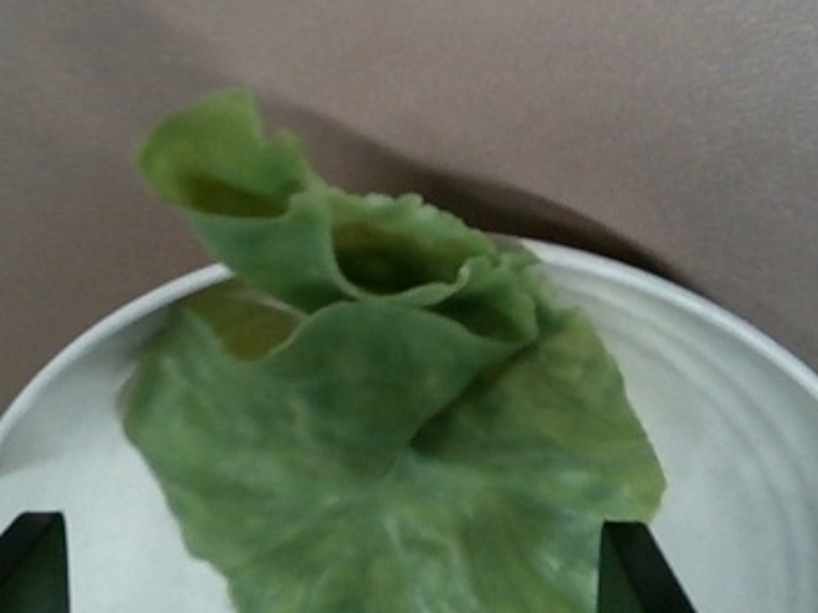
Input: The crinkled dark green lettuce leaf at column 397, row 444: offset from the fingertips, in the hand frame?
A: 11mm to the right; 22mm up; 3mm forward B: 11mm to the right; 22mm down; 3mm forward
Output: A
